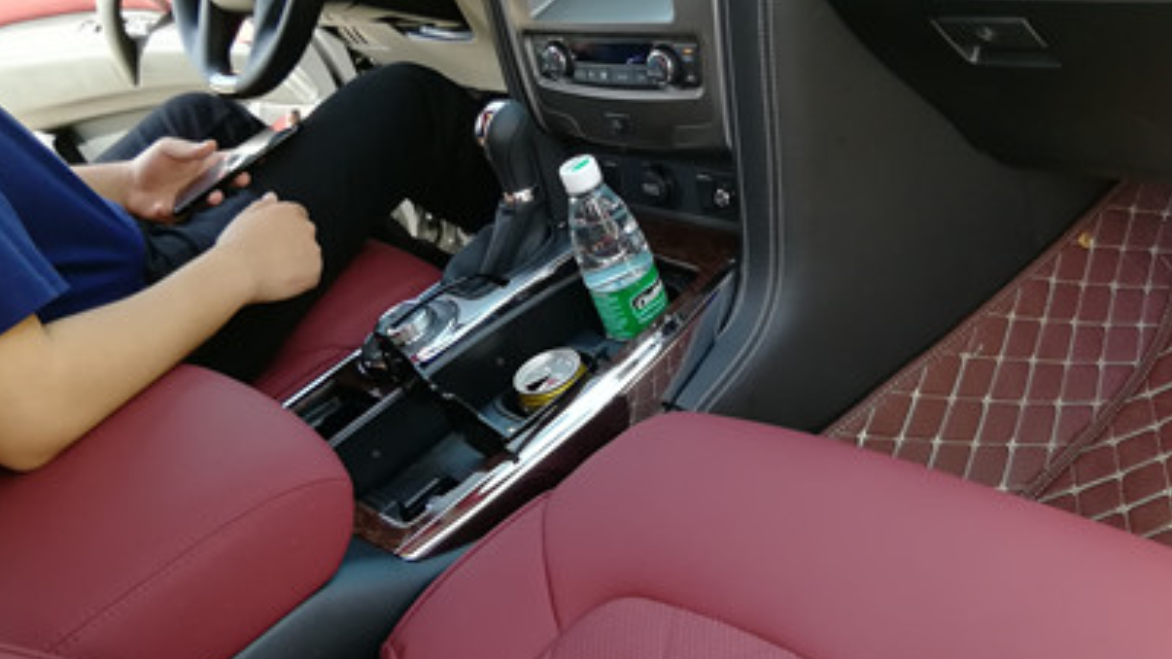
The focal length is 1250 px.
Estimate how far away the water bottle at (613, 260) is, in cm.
108.4
